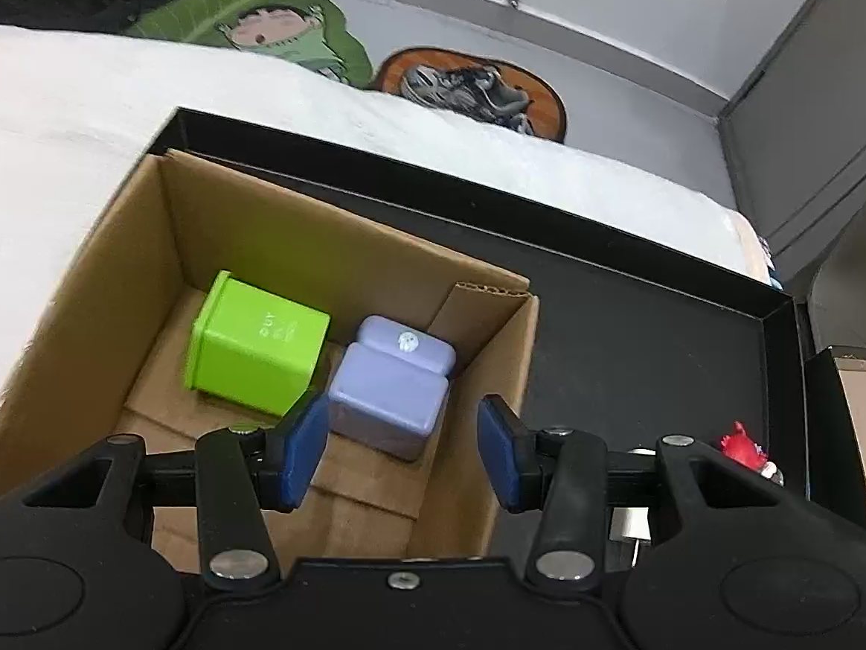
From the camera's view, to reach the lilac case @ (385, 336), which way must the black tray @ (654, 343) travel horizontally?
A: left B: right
A: left
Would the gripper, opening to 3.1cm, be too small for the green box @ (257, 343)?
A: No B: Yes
B: Yes
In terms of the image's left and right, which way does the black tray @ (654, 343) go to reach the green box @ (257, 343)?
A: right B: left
B: left
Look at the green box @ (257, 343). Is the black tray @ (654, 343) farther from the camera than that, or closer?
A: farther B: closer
A: farther
